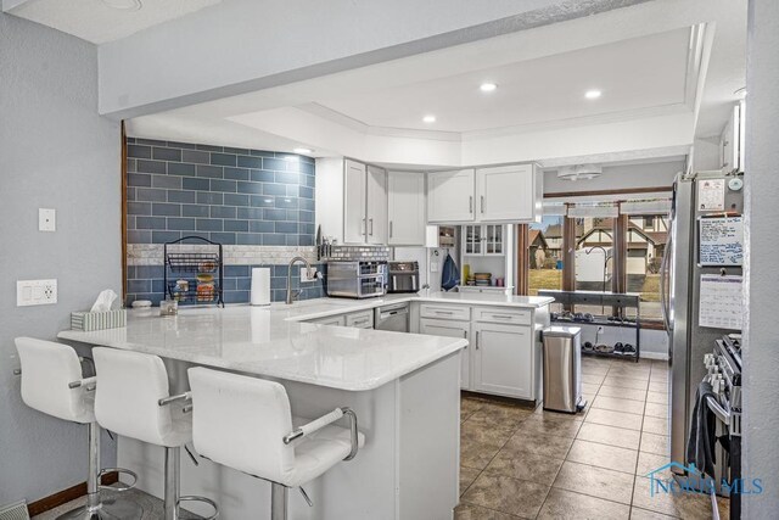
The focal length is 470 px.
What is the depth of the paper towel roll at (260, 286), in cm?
378.7
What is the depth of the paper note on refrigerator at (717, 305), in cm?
253.3
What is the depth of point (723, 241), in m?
2.539
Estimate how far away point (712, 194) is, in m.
2.590
